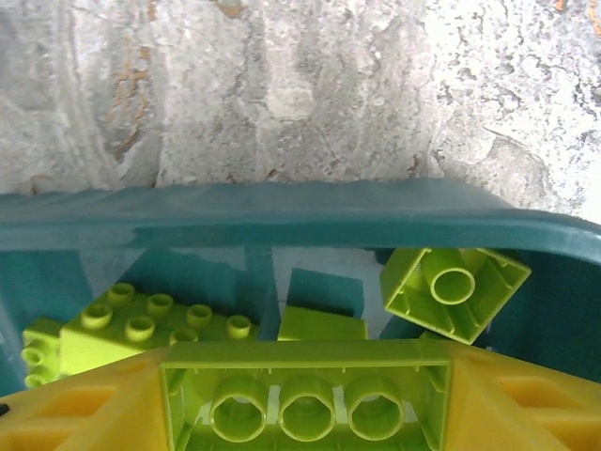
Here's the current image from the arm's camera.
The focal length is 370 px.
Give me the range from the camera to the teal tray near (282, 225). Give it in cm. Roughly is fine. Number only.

6

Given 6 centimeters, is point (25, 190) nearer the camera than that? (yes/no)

no

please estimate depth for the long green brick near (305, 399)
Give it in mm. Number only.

84

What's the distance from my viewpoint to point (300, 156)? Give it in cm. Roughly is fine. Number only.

12

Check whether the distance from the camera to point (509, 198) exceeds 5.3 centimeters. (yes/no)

yes

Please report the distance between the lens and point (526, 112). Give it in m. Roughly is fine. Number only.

0.11

